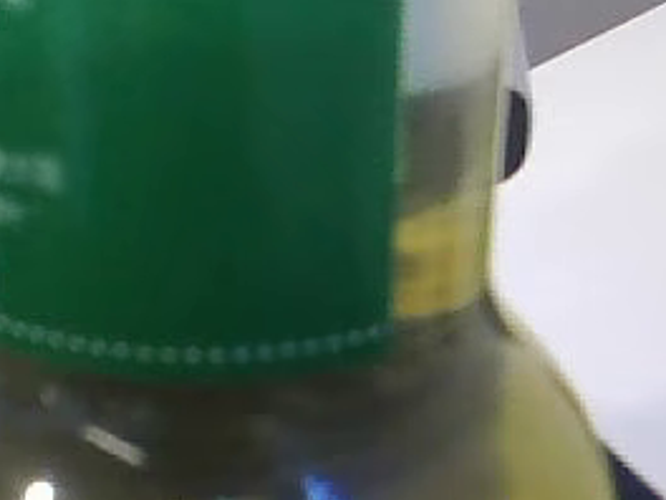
depth from camera for the spot at (563, 258) That's 0.695 meters.
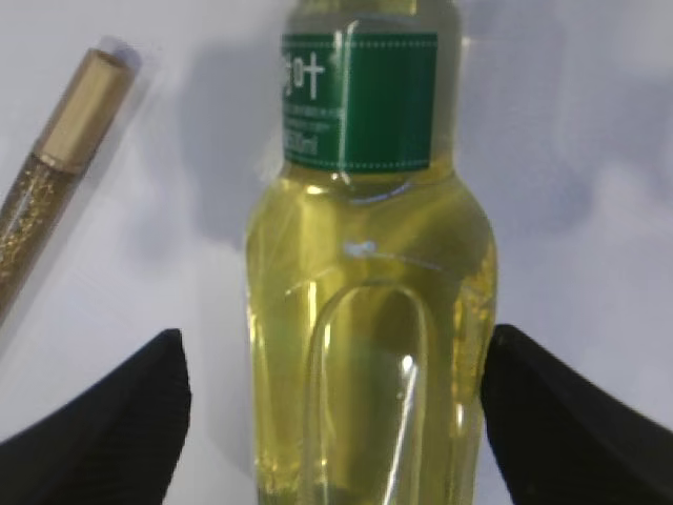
depth from camera for the spot at (358, 137) That's 0.106 meters.
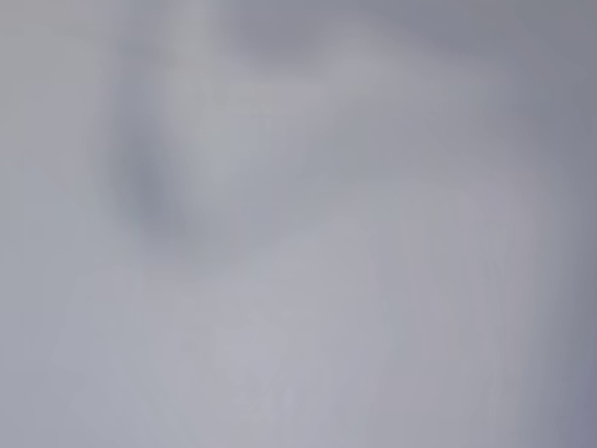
depth from camera for the spot at (358, 339) That's 0.268 meters.
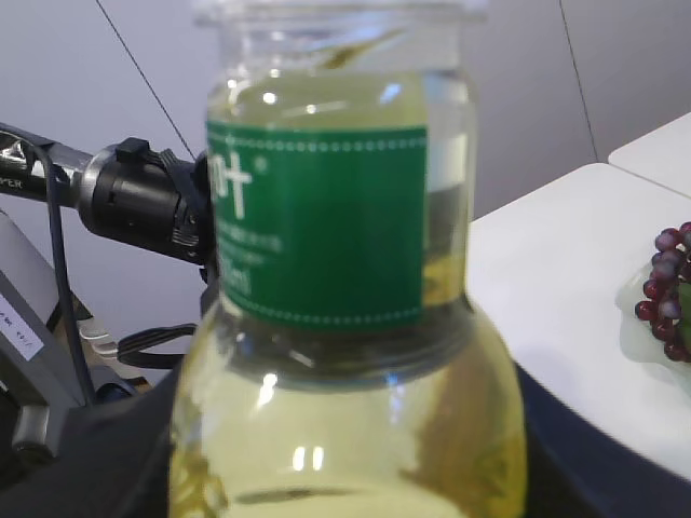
depth from camera for the spot at (584, 212) That's 0.749 meters.
